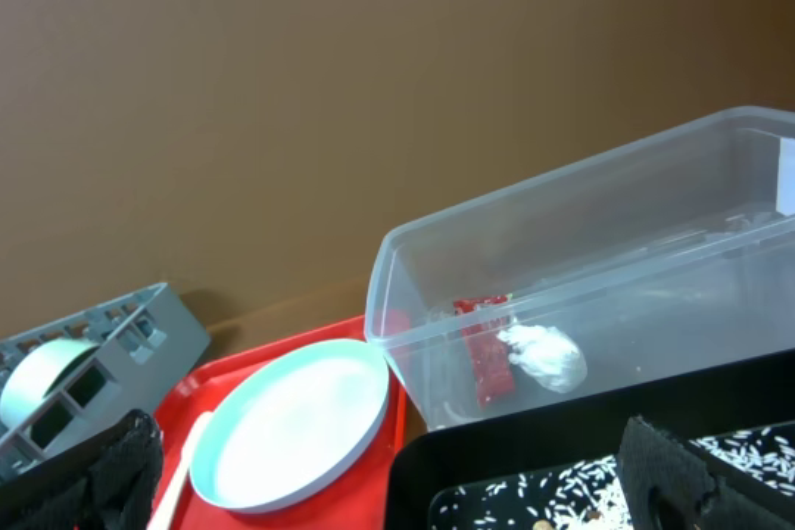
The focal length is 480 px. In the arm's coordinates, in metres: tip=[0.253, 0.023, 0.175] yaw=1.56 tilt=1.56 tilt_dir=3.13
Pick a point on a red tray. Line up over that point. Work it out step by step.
Red tray: at (346, 507)
Spot straight below the gripper: below the picture
Offset right in the picture: about -0.109 m
Offset up in the picture: about 0.149 m
Picture right, in the arm's axes = (cos(yaw), sin(yaw)) = (cos(1.56), sin(1.56)) = (0.011, 1.000)
Picture up, in the arm's axes = (-sin(yaw), cos(yaw)) = (-1.000, 0.011)
Move = offset right * picture right + offset up * picture up = -0.109 * (0.011, 1.000) + 0.149 * (-1.000, 0.011) = (-0.150, -0.107) m
Goal = tip + move = (0.253, 0.023) + (-0.150, -0.107) = (0.103, -0.084) m
Length of the move = sqrt((-0.150)^2 + (-0.107)^2) = 0.184 m
Already lined up (within 0.02 m)? 0.184 >= 0.02, so no
